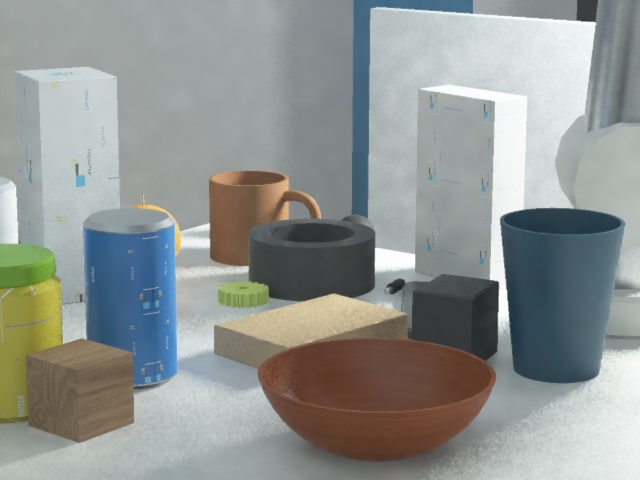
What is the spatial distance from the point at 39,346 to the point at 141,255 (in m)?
0.102

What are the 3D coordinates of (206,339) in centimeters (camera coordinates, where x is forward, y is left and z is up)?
(129.5, 9.1, -7.9)

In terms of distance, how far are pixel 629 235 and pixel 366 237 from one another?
0.819ft

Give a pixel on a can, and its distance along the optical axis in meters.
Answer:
(133, 289), 1.153 meters

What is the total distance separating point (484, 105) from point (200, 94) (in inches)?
105.69

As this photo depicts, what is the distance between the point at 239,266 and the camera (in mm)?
1521

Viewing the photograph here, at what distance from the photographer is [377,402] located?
1118 millimetres

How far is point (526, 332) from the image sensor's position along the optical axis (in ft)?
3.906

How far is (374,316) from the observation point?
127.5 centimetres

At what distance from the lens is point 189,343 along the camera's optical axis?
4.214 feet

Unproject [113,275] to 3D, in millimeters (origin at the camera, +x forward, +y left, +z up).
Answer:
(1151, 146, -25)

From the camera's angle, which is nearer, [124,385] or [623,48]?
[124,385]

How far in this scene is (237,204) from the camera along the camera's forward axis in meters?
1.510

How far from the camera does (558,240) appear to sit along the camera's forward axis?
1154 millimetres

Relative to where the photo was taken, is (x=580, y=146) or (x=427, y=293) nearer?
(x=427, y=293)

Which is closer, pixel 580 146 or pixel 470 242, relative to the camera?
pixel 580 146

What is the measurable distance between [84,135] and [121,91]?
8.900ft

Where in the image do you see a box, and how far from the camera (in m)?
(467,179), 1.434 m

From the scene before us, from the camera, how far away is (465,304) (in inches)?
47.32
